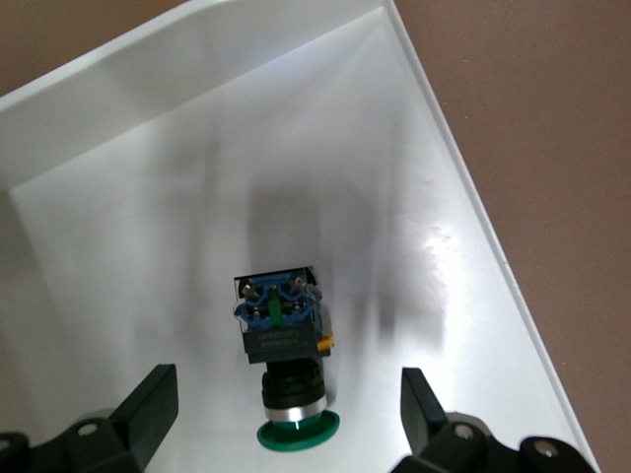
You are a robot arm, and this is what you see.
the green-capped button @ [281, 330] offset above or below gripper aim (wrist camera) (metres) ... up by 0.019
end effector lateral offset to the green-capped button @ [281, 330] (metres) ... left by 0.005
